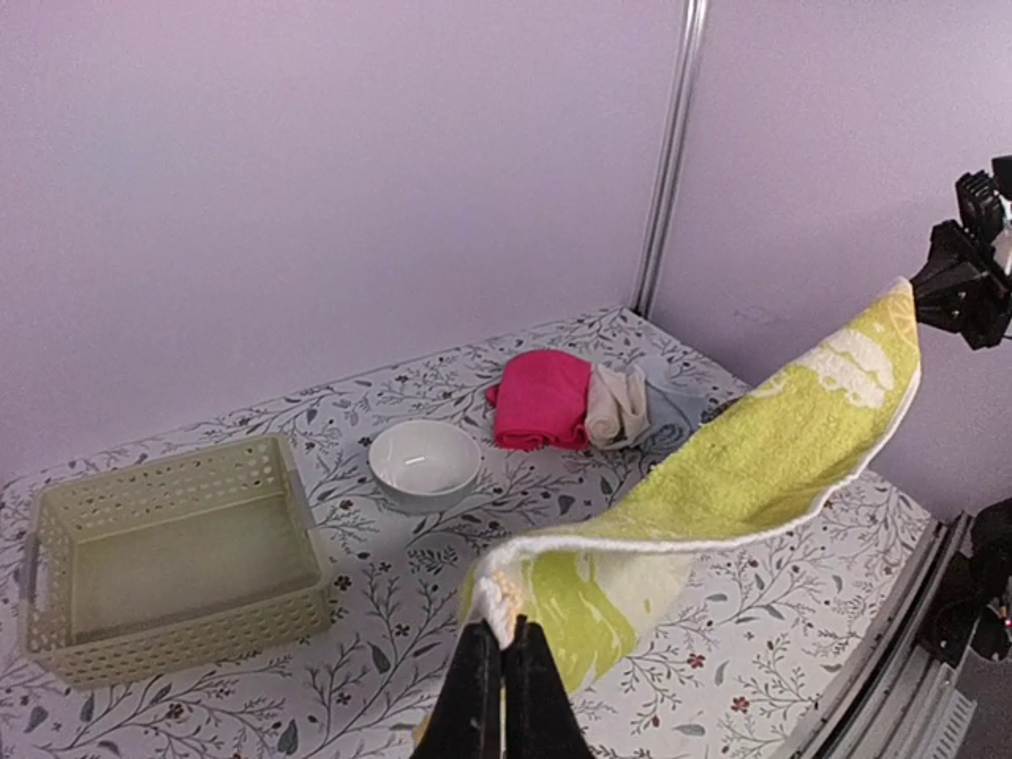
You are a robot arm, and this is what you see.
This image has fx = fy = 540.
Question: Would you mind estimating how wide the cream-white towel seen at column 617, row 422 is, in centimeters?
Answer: 7.6 cm wide.

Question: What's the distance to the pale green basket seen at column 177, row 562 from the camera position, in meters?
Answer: That's 0.467 m.

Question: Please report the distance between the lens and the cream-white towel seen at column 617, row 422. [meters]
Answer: Looks like 0.663 m.

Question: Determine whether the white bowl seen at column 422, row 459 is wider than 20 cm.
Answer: no

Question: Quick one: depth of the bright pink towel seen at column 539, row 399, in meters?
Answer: Estimated at 0.696 m.

